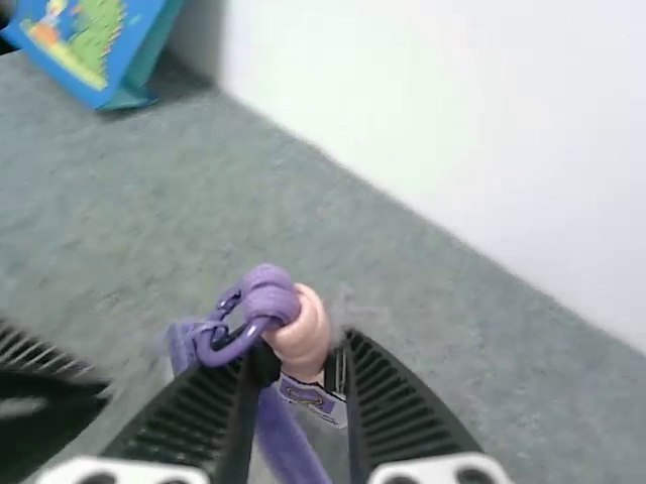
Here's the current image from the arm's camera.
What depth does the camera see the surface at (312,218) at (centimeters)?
49.7
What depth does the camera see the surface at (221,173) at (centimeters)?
51.6
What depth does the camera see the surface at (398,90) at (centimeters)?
47.7
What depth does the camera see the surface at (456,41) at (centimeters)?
42.0
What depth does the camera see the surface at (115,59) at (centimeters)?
51.4
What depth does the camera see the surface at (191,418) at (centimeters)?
8.8
